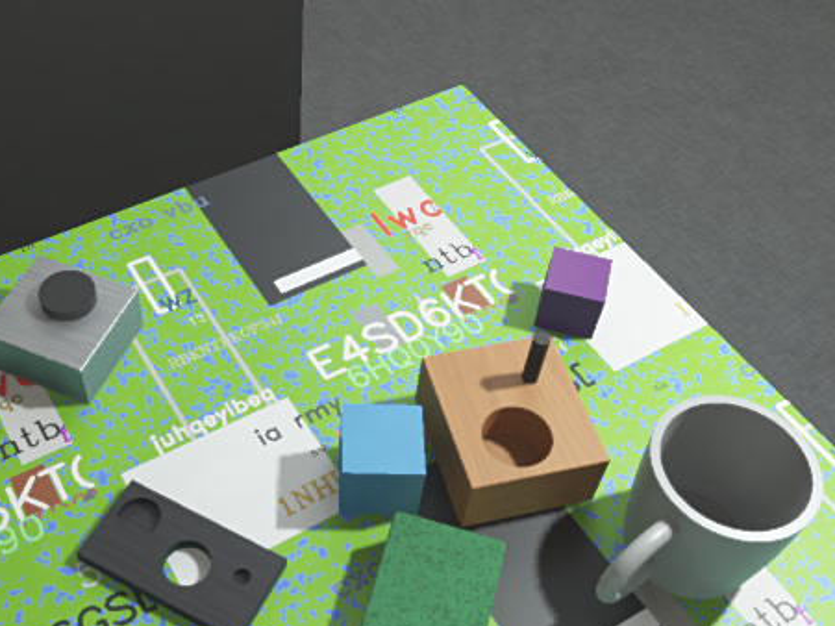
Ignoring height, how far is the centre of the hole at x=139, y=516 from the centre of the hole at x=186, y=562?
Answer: around 4 centimetres
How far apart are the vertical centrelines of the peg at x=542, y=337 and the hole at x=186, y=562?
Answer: around 21 centimetres
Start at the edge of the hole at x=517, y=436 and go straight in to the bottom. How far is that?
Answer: around 3 centimetres
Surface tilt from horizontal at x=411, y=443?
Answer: around 0°
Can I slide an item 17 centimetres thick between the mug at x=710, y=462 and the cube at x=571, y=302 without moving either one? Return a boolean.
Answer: false
